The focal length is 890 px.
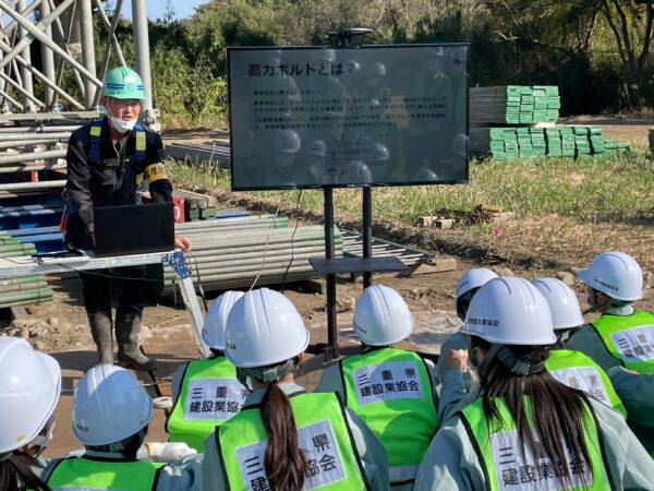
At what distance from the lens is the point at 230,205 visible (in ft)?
51.8

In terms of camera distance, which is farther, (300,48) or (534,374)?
(300,48)

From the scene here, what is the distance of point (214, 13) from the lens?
72.8 meters

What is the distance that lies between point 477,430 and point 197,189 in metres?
15.2

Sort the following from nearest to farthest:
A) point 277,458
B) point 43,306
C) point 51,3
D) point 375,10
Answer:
point 277,458
point 43,306
point 51,3
point 375,10

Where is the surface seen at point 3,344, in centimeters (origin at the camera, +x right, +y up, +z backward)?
(-95, -29, -262)

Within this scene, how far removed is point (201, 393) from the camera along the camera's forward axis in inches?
160

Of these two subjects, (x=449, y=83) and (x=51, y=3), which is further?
(x=51, y=3)

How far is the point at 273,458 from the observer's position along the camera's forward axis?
105 inches

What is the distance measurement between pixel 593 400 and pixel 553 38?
3998 cm

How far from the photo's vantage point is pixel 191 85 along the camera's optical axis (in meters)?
36.9

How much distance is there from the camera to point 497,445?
2617 millimetres

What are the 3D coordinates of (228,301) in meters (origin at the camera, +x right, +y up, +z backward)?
(-0.49, -0.28, -4.42)

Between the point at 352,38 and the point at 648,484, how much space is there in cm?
527

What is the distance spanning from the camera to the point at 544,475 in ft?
8.68

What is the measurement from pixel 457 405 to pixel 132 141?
395cm

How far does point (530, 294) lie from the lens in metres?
2.99

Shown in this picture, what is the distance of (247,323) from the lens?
120 inches

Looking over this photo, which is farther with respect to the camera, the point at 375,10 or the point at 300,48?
the point at 375,10

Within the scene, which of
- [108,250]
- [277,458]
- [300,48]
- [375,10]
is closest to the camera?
[277,458]

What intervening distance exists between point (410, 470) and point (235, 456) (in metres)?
1.05

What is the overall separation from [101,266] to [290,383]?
3.17 meters

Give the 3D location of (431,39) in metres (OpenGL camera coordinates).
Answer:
(4.81, 9.49, -41.19)
